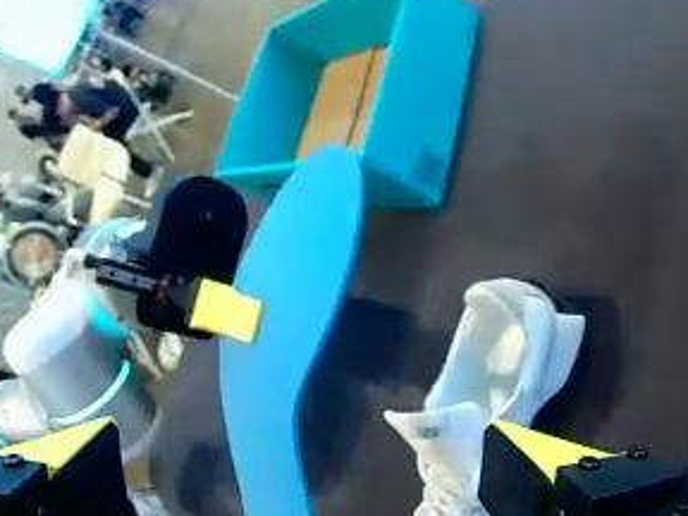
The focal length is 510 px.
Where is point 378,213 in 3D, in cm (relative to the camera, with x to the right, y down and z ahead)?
(4.8, -6.1, 69.5)

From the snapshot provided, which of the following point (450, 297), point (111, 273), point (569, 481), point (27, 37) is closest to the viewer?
point (569, 481)

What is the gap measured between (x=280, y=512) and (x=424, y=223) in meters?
0.446

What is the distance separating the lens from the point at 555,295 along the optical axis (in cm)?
46.2

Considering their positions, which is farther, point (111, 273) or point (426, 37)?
point (426, 37)

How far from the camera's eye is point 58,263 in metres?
2.937

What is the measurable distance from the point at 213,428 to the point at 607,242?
2.332ft

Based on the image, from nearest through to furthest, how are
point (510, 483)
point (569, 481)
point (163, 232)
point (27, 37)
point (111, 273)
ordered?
point (569, 481), point (510, 483), point (111, 273), point (163, 232), point (27, 37)

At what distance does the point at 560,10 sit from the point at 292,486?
61.0 centimetres

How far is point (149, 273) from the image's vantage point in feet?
1.014

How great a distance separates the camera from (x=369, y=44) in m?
0.799

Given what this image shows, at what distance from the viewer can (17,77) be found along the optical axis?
5052mm

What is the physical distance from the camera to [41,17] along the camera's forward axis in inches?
49.60

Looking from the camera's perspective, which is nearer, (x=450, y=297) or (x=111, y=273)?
(x=111, y=273)

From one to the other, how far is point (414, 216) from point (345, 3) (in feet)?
1.135

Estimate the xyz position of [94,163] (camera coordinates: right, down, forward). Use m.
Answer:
(-1.496, -0.568, 2.730)

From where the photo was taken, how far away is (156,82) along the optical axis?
171.13 inches

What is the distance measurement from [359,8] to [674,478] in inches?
29.98

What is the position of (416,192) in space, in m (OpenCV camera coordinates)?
(0.086, -0.077, 0.585)

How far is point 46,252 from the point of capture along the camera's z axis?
289.4 centimetres

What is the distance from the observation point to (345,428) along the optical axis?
618 mm

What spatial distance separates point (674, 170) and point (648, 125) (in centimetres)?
5.9

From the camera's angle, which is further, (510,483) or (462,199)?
(462,199)
